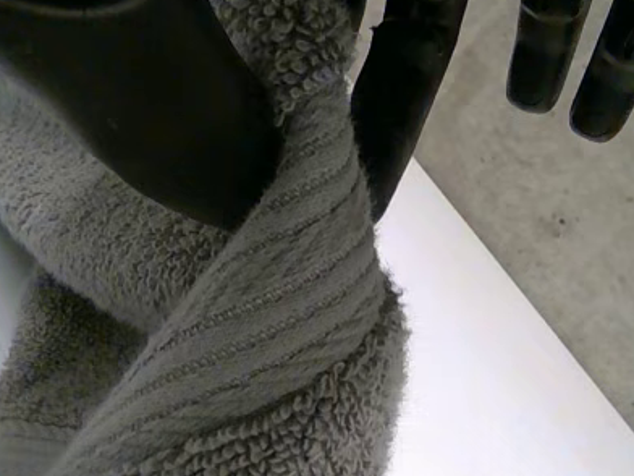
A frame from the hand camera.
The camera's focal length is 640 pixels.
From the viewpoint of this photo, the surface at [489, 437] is 0.393 metres away.
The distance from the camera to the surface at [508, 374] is 0.486 metres.
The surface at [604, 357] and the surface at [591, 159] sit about 0.197 metres from each other.
